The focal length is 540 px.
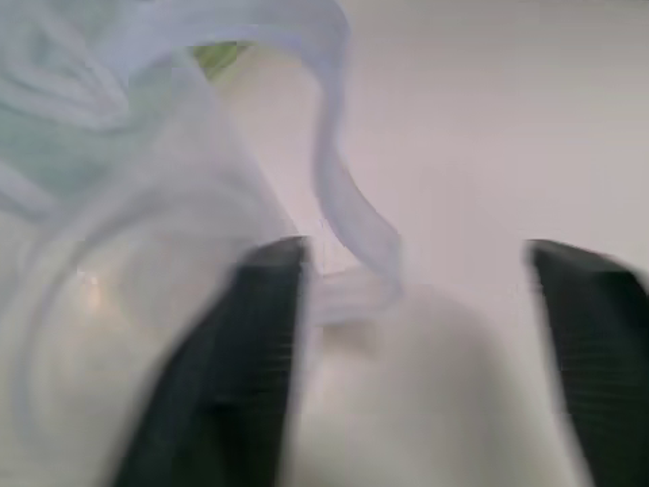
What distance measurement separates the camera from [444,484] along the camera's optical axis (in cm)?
9.6

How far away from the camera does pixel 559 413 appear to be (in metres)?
0.092

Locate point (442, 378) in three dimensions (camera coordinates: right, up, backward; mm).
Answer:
(24, -27, -109)

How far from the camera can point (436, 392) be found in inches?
4.24

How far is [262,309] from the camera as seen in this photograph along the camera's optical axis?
7.2cm

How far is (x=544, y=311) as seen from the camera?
9.1 cm

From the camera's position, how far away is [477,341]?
0.109m

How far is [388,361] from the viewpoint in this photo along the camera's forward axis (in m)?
0.116

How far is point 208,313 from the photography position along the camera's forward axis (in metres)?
0.075

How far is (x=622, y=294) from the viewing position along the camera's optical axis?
0.239 ft
